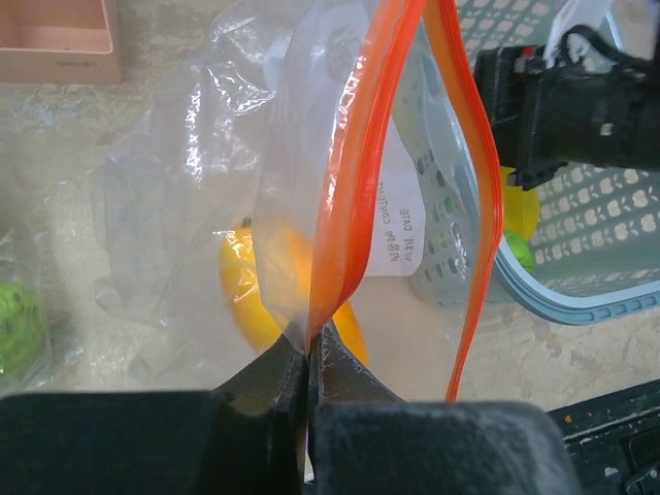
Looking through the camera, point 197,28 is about 42.4 centimeters away.
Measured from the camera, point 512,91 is 27.4 centimeters away.
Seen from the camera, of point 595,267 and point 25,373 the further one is point 595,267.
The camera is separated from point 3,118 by 34.8 centimeters.
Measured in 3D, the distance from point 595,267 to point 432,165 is 19.1 centimeters.
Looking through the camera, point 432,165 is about 32.2 centimeters away.
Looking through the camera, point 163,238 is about 34.9 centimeters away.
